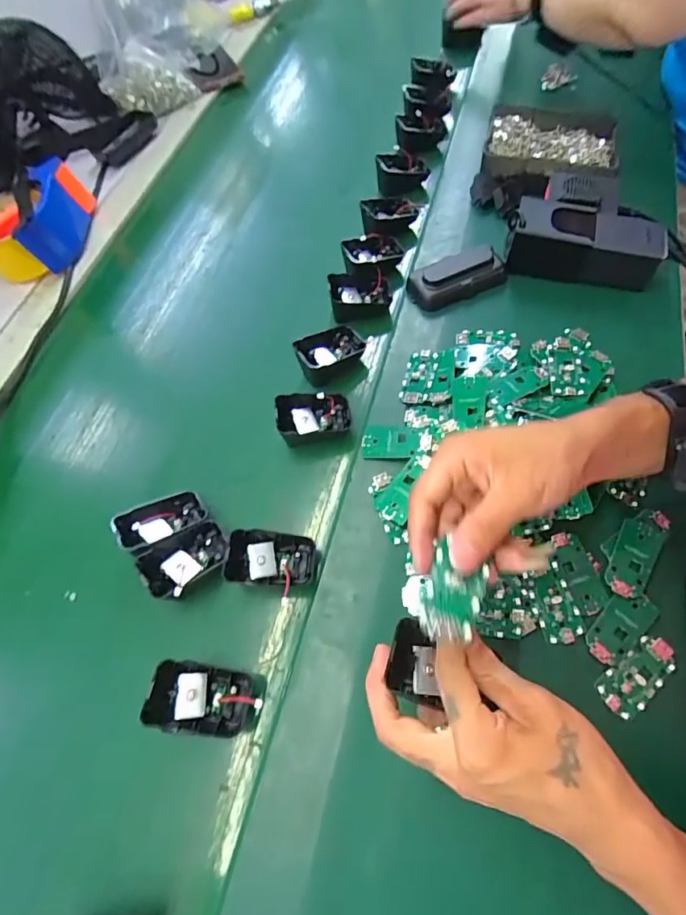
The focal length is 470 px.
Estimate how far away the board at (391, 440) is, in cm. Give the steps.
Edge pixels: (361, 442), (419, 443)
Actual size ≈ 5.4 cm
Size in the image = √((419 − 361)² + (443 − 442)²) = 58 px
Distance from the camera = focal length × actual size ÷ size in the image = 470 × 5.4 ÷ 58 = 43.8 cm
